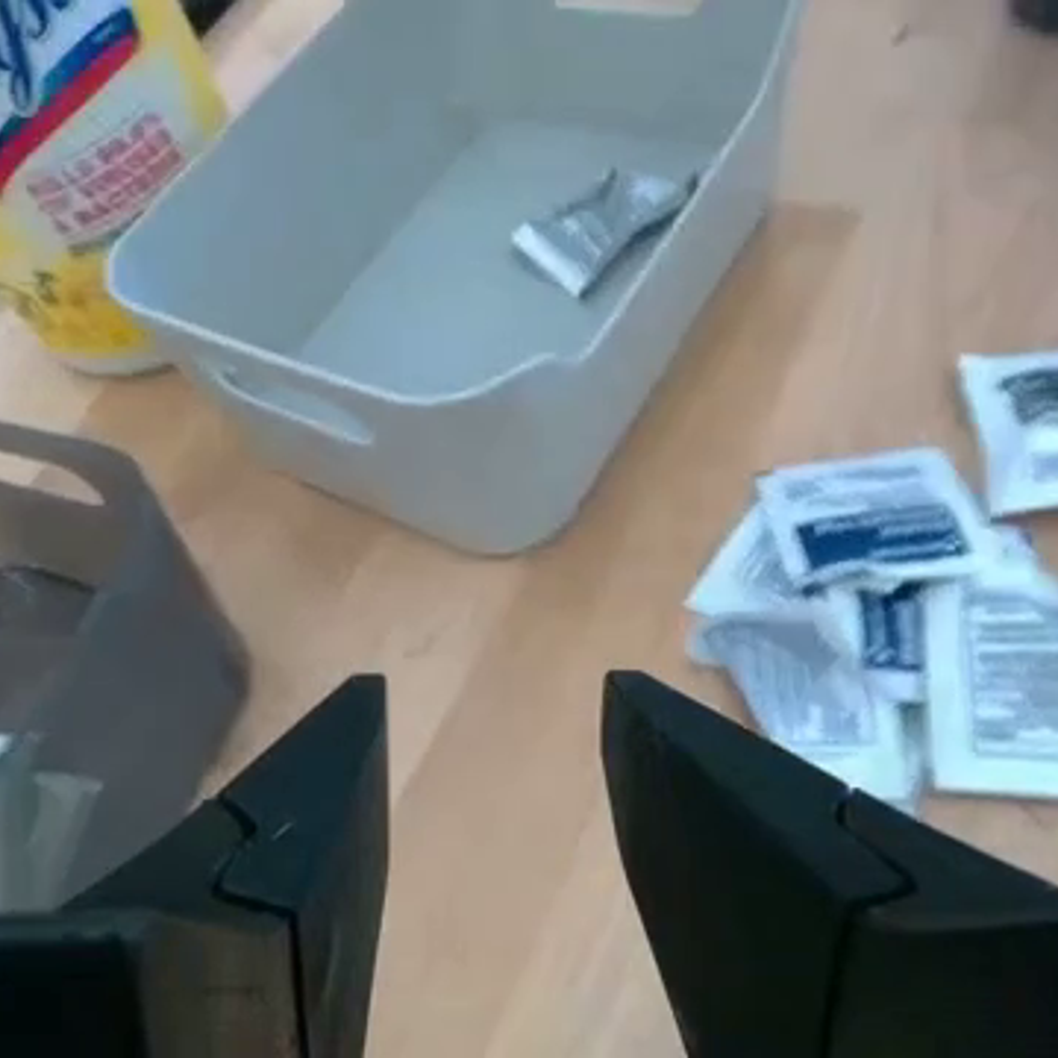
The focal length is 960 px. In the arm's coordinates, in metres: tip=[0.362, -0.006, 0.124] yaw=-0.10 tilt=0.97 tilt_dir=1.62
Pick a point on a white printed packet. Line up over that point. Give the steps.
White printed packet: pixel (877, 518)
Spot straight below the gripper: (571, 947)
Offset right in the picture ~ 0.089 m
Offset up in the picture ~ 0.095 m
Picture right, in the arm's axes = (cos(yaw), sin(yaw)) = (cos(-0.10), sin(-0.10)) = (0.995, -0.100)
Picture up, in the arm's axes = (-sin(yaw), cos(yaw)) = (0.100, 0.995)
Move = offset right * picture right + offset up * picture up = 0.089 * (0.995, -0.100) + 0.095 * (0.100, 0.995) = (0.098, 0.086) m
New position = tip + move = (0.362, -0.006) + (0.098, 0.086) = (0.460, 0.080) m
Length of the move = sqrt(0.098**2 + 0.086**2) = 0.130 m
Lined up before moving (within 0.02 m)? 0.130 >= 0.02, so no
